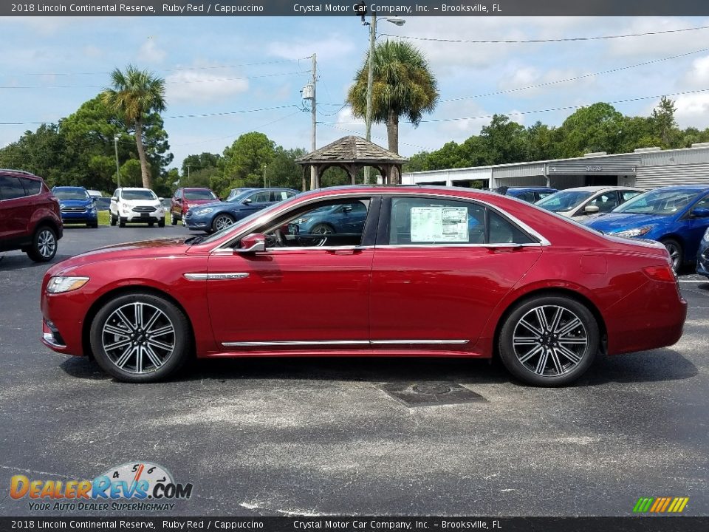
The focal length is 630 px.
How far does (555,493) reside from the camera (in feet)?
10.9

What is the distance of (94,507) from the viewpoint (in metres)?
3.22

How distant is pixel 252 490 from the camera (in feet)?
11.0

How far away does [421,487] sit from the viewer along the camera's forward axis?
133 inches

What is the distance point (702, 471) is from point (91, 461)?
3.52 m

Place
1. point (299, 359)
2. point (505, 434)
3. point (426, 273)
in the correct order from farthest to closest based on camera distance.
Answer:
point (299, 359) → point (426, 273) → point (505, 434)

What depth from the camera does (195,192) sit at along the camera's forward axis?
31.2m

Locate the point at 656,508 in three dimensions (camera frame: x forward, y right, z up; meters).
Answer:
(3.20, 1.53, -1.23)

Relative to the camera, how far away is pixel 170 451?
12.5ft

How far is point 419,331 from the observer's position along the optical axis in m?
5.02

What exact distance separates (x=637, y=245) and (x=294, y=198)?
9.48 ft

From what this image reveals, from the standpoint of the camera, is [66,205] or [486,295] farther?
[66,205]

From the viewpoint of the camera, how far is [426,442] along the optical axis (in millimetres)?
3975

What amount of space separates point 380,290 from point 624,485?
2216mm

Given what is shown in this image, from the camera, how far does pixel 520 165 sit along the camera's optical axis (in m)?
43.7

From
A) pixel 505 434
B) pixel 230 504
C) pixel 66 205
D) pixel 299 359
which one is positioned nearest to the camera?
pixel 230 504

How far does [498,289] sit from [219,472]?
2566 mm

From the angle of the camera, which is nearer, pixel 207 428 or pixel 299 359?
pixel 207 428

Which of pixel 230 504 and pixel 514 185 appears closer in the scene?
pixel 230 504

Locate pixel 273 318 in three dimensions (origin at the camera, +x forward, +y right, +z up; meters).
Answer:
(4.99, -0.64, -0.41)

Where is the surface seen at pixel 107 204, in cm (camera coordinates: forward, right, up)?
(5384, -2104, 525)

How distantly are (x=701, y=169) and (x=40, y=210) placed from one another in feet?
104

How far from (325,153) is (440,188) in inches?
657
